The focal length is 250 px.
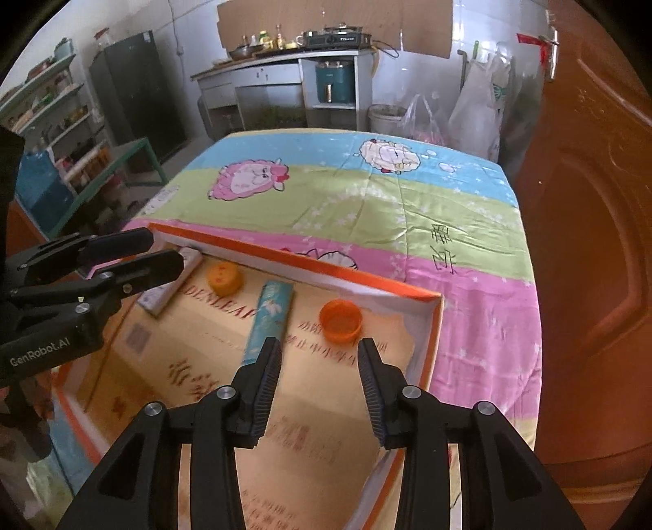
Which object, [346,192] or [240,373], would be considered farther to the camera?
[346,192]

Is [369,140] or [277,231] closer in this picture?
[277,231]

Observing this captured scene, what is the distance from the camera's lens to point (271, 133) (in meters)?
0.41

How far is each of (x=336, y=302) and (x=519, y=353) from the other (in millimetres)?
157

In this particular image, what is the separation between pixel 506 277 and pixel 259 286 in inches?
8.86

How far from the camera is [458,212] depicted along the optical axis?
24.4 cm

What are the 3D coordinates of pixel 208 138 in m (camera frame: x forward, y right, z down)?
(2.072, -1.139, -1.418)

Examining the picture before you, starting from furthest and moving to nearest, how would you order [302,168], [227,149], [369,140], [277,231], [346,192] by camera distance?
1. [227,149]
2. [369,140]
3. [302,168]
4. [346,192]
5. [277,231]

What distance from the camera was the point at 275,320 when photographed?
172 millimetres

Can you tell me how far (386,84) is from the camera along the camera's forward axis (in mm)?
1284

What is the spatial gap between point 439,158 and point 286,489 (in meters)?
0.42

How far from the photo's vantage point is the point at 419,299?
160 mm

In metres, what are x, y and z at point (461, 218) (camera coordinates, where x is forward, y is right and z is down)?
(0.238, 0.152, -0.066)

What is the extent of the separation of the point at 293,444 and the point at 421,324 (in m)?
0.12

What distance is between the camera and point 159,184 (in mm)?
1343

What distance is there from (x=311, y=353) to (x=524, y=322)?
18.2 centimetres

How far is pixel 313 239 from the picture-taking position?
0.768 ft

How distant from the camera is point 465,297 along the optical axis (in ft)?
0.60

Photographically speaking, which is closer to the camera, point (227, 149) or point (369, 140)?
point (369, 140)

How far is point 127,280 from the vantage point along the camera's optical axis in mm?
95

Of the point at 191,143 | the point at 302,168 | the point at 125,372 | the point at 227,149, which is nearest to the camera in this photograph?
the point at 125,372

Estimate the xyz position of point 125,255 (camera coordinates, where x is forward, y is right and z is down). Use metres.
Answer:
(0.141, -0.142, -0.017)

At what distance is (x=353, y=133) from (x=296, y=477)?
0.45 meters
